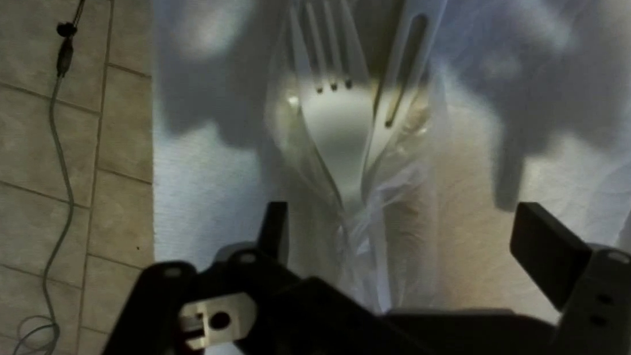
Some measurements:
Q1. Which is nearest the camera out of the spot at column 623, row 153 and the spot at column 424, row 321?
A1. spot at column 424, row 321

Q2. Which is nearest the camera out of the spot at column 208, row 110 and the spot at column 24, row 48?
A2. spot at column 208, row 110

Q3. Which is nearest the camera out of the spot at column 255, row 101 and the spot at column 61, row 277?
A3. spot at column 255, row 101

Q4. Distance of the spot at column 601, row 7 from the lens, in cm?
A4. 13.3

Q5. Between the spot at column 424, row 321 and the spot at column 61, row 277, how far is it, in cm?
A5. 154.0

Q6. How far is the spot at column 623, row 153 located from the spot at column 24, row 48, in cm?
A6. 131.5

